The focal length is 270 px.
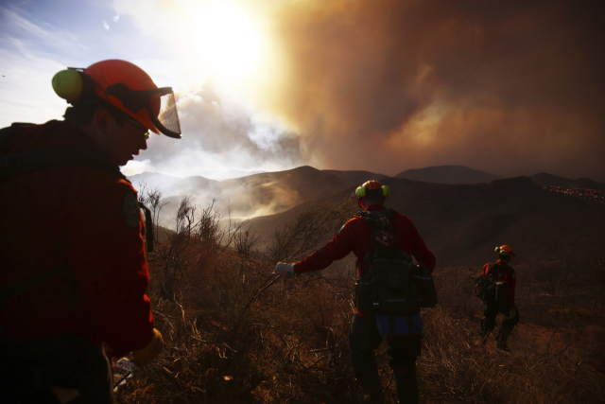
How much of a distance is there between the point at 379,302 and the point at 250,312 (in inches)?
62.8

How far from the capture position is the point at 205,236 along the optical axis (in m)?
7.76

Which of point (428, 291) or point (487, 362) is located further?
point (487, 362)

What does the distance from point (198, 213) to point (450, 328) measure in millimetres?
8742

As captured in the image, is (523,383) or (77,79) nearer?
(77,79)

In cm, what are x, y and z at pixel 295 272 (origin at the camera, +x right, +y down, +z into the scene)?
(-7, 67, 258)

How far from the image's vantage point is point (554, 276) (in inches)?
598

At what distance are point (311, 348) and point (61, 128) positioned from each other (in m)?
3.44

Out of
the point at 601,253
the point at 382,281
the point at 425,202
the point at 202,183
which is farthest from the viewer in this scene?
the point at 202,183

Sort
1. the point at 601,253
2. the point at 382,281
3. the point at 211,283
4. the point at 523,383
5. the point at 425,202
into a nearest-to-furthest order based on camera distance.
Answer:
the point at 382,281, the point at 523,383, the point at 211,283, the point at 601,253, the point at 425,202

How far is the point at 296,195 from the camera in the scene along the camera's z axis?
2813 inches

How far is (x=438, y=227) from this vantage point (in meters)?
36.0

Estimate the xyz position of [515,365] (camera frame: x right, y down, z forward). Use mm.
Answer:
(2717, 2085, 3451)

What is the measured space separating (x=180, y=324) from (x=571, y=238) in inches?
1314

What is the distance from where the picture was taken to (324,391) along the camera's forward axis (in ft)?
9.01

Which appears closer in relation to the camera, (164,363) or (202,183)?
(164,363)

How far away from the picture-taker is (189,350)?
284 centimetres

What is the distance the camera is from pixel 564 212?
30406 mm

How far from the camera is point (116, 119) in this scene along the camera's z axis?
114cm

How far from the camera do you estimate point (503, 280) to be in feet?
18.4

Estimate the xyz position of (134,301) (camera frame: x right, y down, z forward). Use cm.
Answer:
(-57, 34, 92)

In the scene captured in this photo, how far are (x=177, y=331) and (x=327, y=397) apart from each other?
176 cm

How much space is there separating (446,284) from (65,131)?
10.3 meters
